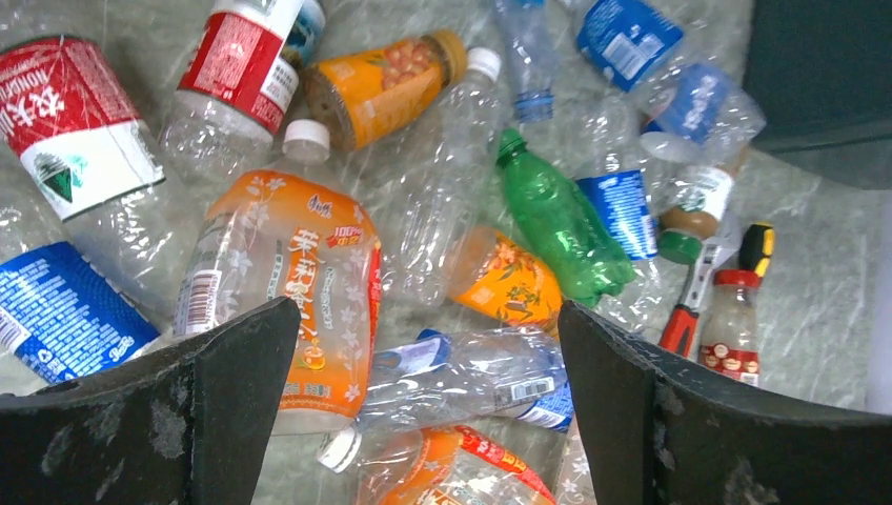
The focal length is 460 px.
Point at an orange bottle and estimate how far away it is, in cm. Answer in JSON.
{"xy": [372, 88], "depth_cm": 29.5}
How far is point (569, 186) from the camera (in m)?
0.369
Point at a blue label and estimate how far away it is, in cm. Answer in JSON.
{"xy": [73, 330], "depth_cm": 24.2}
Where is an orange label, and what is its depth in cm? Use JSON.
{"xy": [515, 294], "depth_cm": 33.5}
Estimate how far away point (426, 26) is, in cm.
37.2
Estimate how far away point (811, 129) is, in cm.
44.4
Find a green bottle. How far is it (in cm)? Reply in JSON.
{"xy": [565, 231], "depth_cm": 36.0}
